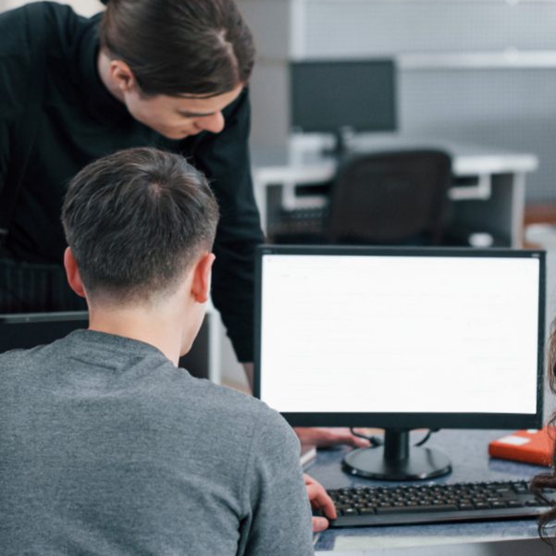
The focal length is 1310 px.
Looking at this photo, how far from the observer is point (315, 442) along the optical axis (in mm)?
2031

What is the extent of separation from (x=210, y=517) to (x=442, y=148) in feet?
12.4

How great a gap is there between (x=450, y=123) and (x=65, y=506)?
5742 millimetres

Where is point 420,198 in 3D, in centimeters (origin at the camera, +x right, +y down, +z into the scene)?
(50, -28, 463)

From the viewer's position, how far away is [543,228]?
3.45 metres

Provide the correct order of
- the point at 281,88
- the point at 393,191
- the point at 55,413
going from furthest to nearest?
1. the point at 281,88
2. the point at 393,191
3. the point at 55,413

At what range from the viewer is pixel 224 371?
2.35 meters

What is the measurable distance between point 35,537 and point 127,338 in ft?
0.70

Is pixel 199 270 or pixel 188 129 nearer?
pixel 199 270

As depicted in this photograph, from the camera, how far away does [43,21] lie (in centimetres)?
213

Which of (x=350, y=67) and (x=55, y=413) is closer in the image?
(x=55, y=413)

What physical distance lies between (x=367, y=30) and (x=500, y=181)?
1.37 meters

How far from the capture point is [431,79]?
6.62 metres

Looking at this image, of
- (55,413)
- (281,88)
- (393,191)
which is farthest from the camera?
(281,88)

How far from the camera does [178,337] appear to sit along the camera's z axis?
1.30 metres

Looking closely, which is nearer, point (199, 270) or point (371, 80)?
point (199, 270)

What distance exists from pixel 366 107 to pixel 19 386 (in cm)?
426

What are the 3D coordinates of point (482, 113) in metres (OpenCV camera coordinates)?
(1.04, -0.84, 6.77)

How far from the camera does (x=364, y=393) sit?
1.88 m

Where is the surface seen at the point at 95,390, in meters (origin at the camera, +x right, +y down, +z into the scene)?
(-0.17, 0.10, 1.19)

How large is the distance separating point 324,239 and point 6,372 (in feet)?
11.2

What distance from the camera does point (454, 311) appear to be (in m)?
1.87

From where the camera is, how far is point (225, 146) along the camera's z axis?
7.09 feet
